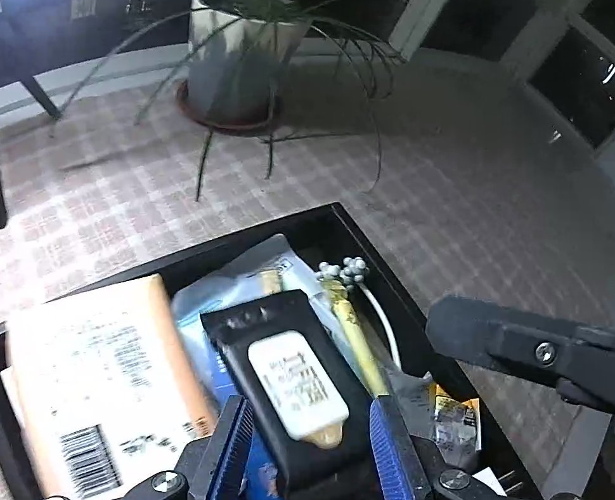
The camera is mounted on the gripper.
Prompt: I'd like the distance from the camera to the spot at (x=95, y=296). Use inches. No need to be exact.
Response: 6 in

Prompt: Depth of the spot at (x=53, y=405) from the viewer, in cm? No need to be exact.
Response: 13 cm

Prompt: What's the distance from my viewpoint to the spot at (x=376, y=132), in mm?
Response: 540 mm

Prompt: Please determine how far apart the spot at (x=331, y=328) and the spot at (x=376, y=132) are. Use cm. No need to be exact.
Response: 36 cm

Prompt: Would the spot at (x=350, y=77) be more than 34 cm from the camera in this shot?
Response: yes

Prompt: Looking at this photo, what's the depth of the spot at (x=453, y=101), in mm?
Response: 751 mm

